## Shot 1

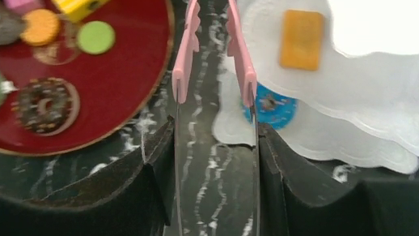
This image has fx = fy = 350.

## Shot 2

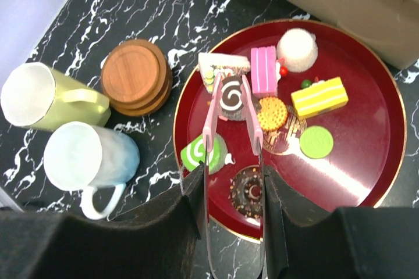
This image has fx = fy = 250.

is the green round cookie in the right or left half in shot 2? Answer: right
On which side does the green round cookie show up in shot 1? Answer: left
